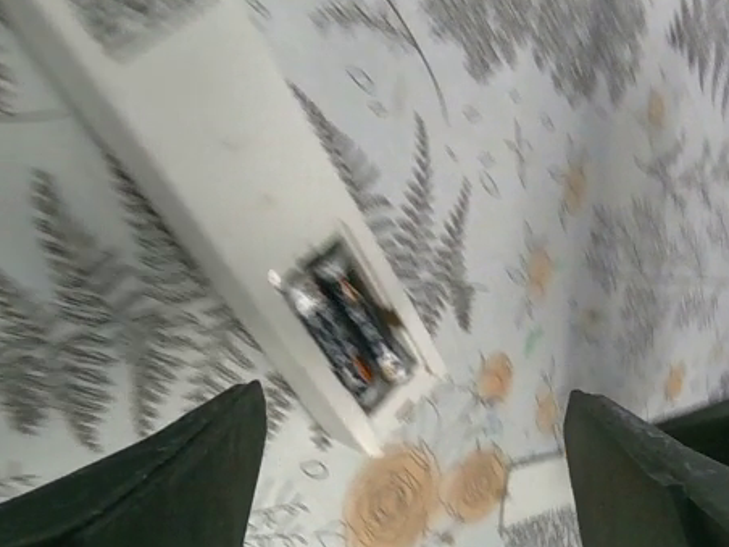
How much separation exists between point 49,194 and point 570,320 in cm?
19.1

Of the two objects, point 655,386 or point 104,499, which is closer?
point 104,499

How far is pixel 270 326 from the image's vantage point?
0.524 feet

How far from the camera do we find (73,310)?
0.152m

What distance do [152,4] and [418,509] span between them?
0.167 metres

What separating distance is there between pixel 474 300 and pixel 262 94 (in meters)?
0.109

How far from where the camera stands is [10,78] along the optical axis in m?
0.141

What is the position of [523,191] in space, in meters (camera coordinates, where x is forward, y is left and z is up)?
(0.239, -0.055, 0.028)

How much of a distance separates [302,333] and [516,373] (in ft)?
0.369

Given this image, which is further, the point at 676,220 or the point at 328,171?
the point at 676,220

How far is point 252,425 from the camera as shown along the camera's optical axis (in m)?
0.153

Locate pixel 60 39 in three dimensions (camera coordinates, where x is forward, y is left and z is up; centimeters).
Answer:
(12.8, 5.2, 4.0)

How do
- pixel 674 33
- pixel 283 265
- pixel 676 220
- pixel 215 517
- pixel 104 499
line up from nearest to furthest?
pixel 104 499 → pixel 215 517 → pixel 283 265 → pixel 674 33 → pixel 676 220

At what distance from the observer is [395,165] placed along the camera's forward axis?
202mm

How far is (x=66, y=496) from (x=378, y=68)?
0.459 feet

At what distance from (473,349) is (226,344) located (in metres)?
0.092

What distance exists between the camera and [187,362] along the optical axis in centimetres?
17.0

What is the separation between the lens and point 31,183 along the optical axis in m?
0.145

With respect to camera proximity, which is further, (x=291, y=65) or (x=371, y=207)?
(x=371, y=207)

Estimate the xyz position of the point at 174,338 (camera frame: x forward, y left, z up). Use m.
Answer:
(0.167, 0.044, -0.016)

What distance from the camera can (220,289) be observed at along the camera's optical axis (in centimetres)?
16.8

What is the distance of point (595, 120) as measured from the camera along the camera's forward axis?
0.849ft

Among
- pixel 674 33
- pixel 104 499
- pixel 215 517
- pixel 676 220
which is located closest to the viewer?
pixel 104 499
